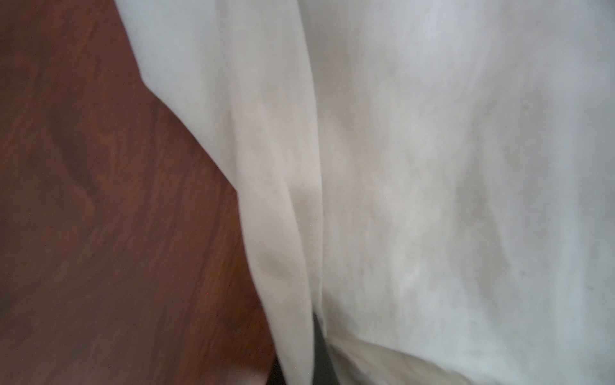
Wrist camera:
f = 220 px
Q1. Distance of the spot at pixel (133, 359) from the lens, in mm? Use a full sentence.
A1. The spot at pixel (133, 359) lies at roughly 86 mm from the camera.

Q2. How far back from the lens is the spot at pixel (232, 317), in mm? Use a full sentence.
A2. The estimated depth of the spot at pixel (232, 317) from the camera is 98 mm.

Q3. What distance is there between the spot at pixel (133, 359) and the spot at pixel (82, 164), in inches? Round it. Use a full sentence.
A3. The spot at pixel (133, 359) and the spot at pixel (82, 164) are 3 in apart.

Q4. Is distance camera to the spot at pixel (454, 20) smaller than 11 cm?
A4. Yes

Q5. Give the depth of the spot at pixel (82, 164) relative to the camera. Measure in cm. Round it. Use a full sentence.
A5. Along the camera's viewing axis, the spot at pixel (82, 164) is 8 cm out.

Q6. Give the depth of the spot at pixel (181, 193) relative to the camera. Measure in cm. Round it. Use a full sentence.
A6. In this image, the depth of the spot at pixel (181, 193) is roughly 9 cm.

